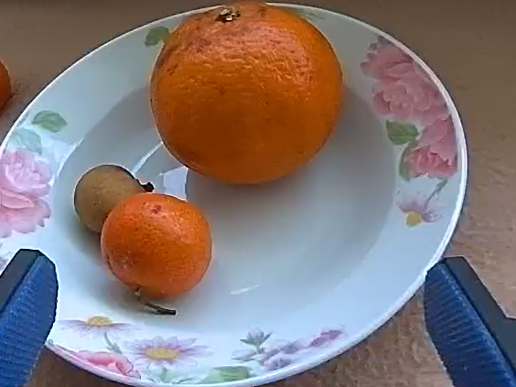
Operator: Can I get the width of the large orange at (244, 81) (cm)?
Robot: Approx. 6.8 centimetres.
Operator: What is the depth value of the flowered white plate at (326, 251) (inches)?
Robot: Approx. 7.3 inches.
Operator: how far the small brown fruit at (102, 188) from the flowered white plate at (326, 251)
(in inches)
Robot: Approx. 3.3 inches.
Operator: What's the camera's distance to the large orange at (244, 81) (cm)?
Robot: Approx. 18.4 centimetres.
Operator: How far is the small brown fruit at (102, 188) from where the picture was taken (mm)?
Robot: Approx. 201 millimetres.
